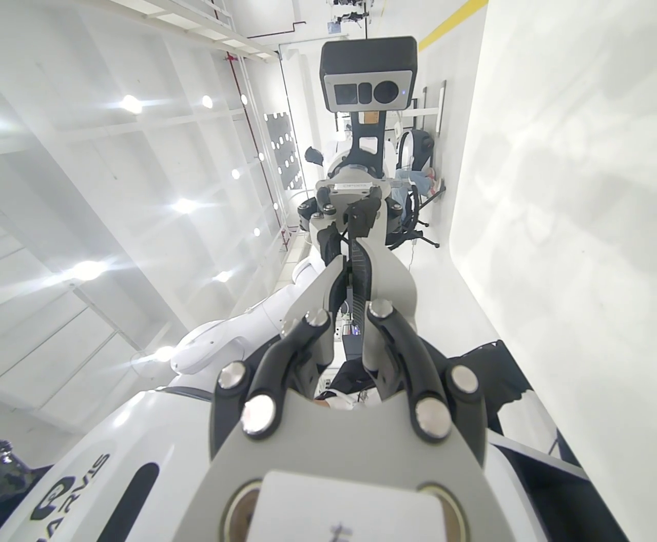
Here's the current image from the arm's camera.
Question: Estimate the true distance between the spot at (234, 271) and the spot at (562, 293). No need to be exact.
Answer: Straight line: 233 in.

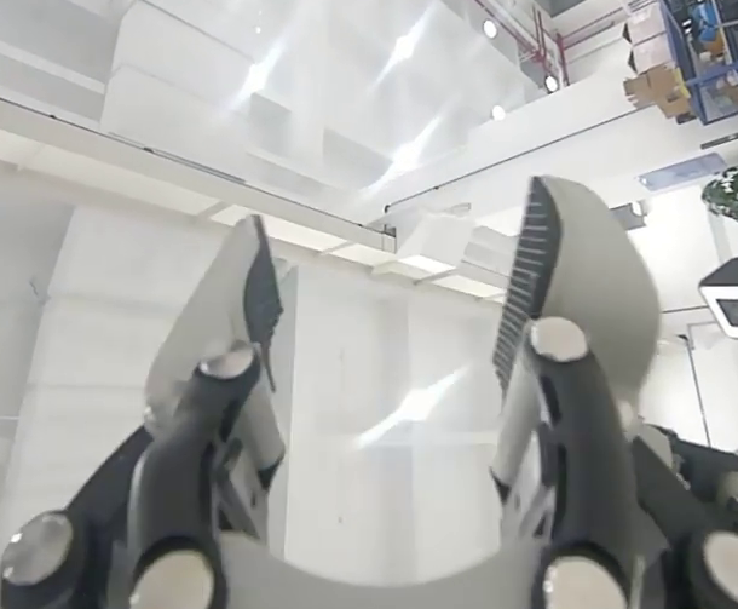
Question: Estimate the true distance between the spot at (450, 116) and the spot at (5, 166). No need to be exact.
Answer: Straight line: 189 in.

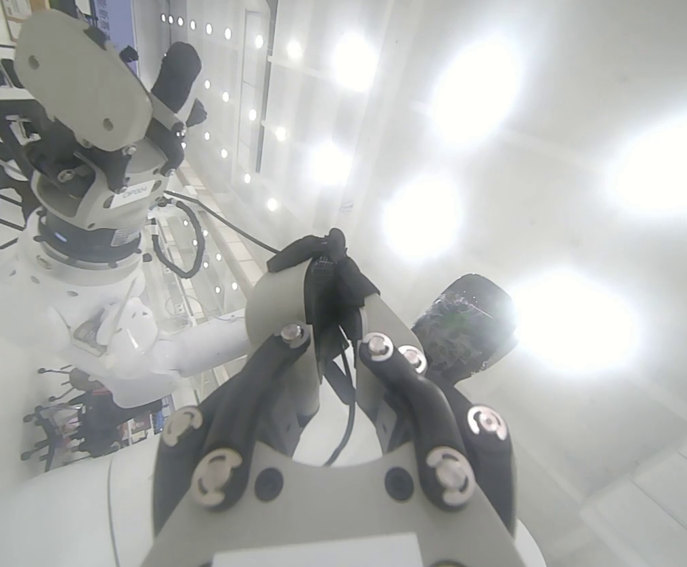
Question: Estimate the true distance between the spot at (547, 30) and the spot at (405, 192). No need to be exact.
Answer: Straight line: 62 in.

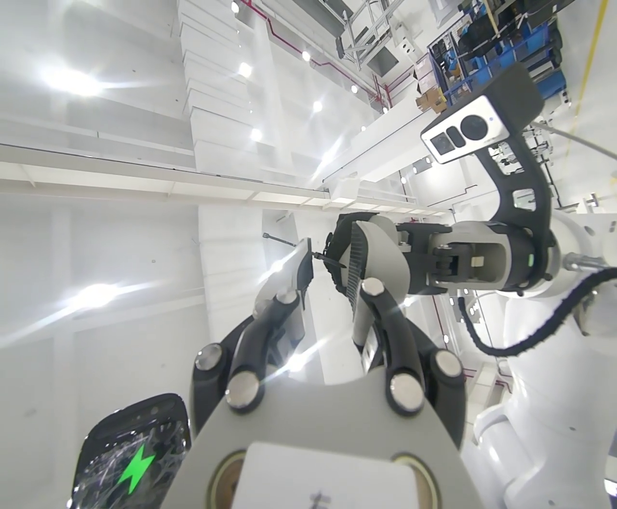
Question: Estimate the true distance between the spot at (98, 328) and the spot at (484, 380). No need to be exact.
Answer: Straight line: 365 in.

